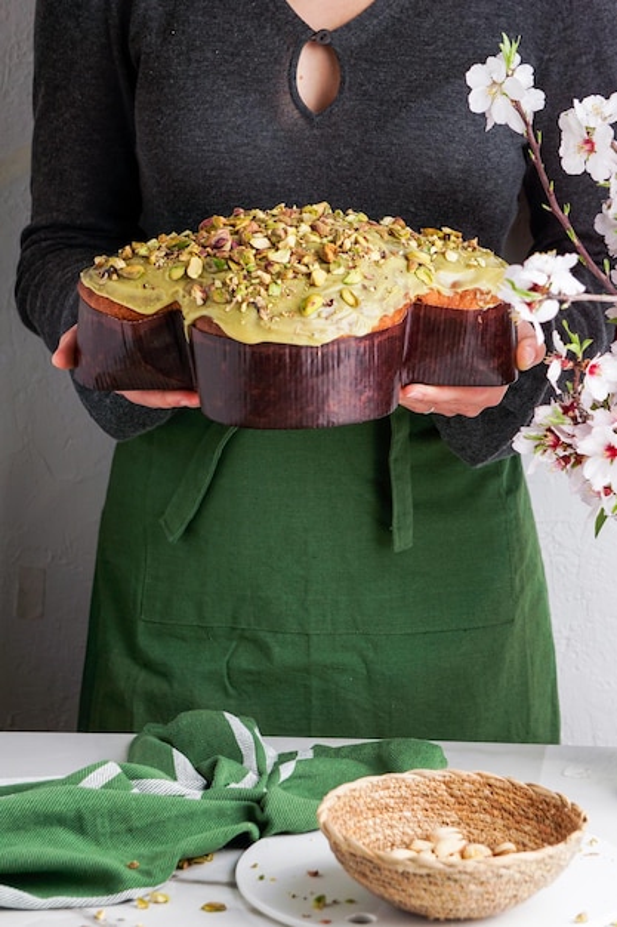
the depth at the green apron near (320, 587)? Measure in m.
1.775 metres.
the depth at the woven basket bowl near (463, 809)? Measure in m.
1.358 metres.
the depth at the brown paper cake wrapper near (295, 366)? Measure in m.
1.400 metres.
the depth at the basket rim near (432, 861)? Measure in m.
1.228 metres.
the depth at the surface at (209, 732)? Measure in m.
1.543 metres.
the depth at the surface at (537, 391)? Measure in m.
1.631 metres.
